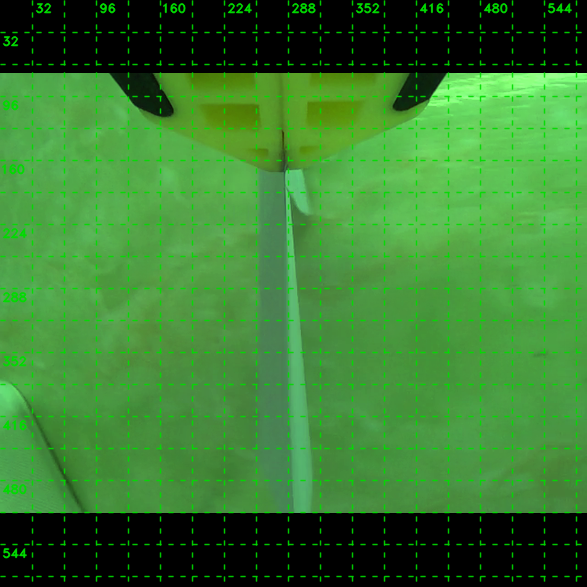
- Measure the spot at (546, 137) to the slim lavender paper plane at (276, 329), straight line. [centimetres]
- Around 14.1cm.
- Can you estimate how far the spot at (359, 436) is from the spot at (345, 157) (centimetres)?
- Around 13.1cm.
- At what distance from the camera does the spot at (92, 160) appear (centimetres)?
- Around 24.3cm.
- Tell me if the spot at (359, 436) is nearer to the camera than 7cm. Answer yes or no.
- No.
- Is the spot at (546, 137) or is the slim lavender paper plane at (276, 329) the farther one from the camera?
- The slim lavender paper plane at (276, 329).
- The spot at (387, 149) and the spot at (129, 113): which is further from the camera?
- The spot at (129, 113).
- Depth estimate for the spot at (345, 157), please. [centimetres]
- Around 17.0cm.
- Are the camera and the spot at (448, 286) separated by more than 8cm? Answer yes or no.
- Yes.
